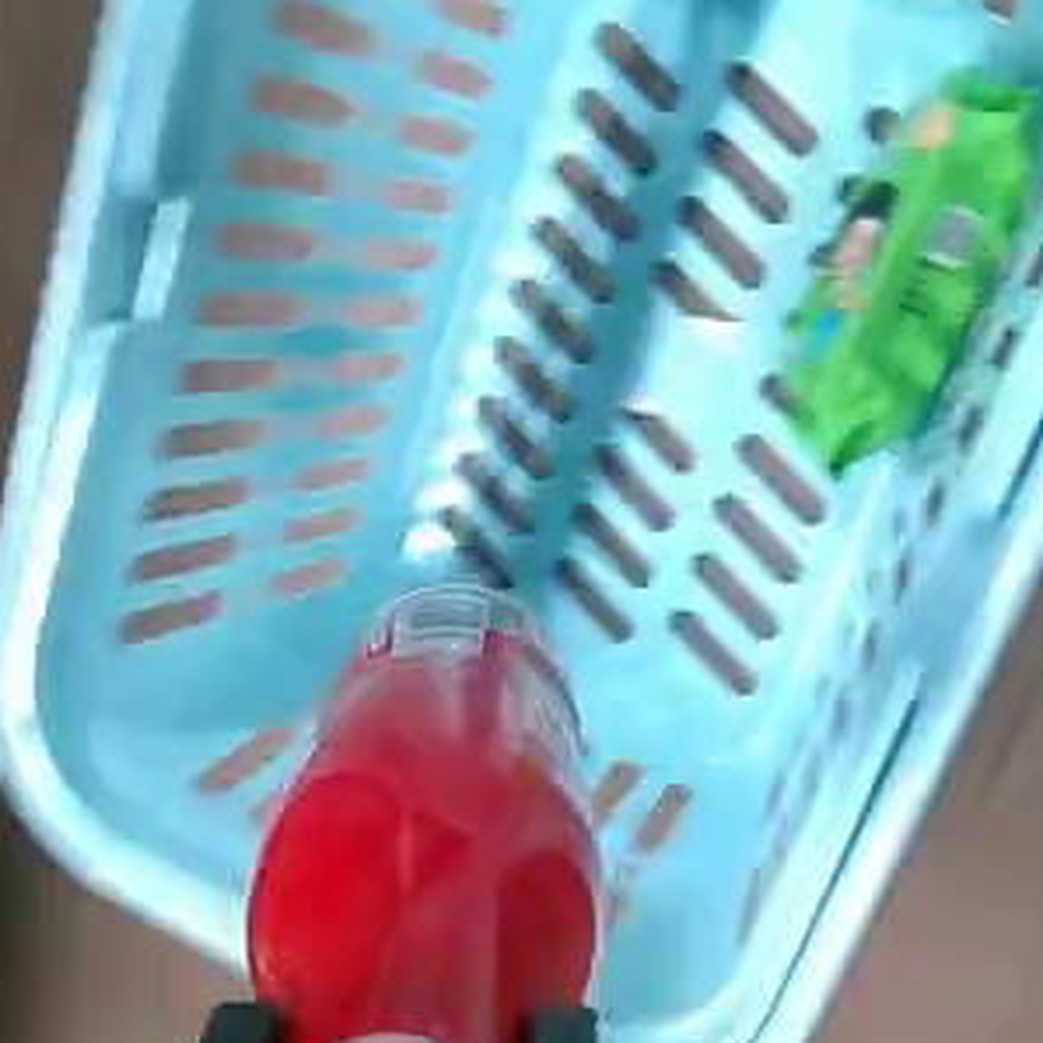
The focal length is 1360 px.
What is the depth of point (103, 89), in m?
0.315
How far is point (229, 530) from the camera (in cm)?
41.6
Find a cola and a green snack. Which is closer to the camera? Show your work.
Cola: pixel (414, 869), depth ~ 16.3 cm
Green snack: pixel (918, 239), depth ~ 38.2 cm
Depths: 16.3 < 38.2
Closer to the camera: cola
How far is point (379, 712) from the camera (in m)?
0.194
